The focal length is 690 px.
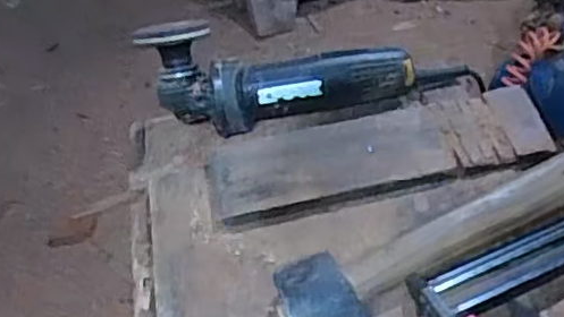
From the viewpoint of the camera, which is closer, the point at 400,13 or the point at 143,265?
the point at 143,265

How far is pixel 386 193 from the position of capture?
2.032 ft

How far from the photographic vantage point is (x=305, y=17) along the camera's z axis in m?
2.383

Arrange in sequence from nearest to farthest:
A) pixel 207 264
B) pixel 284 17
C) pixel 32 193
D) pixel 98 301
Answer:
pixel 207 264 < pixel 98 301 < pixel 32 193 < pixel 284 17

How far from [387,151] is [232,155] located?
14.8cm

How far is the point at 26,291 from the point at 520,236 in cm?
145.1

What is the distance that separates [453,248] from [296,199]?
0.148 meters

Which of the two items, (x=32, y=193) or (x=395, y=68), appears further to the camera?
(x=32, y=193)

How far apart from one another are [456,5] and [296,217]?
1.943m

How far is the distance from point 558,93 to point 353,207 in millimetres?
1238

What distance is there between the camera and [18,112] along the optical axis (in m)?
2.243

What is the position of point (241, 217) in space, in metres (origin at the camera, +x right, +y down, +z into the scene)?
(-0.036, 0.053, 0.616)

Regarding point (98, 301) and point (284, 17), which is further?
point (284, 17)

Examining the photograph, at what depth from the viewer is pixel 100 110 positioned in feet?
7.340

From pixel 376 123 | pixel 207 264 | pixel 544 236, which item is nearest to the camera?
pixel 544 236

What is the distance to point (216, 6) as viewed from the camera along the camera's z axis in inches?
113.59

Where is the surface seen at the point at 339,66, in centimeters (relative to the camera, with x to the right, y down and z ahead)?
(6.0, -9.7, 71.5)

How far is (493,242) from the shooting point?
554 mm

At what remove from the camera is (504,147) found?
0.628 meters

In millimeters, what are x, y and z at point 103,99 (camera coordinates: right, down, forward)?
(-571, -192, 2254)

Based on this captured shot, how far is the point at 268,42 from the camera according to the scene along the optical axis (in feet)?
7.776

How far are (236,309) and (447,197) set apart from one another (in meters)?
0.212

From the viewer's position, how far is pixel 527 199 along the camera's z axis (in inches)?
22.18
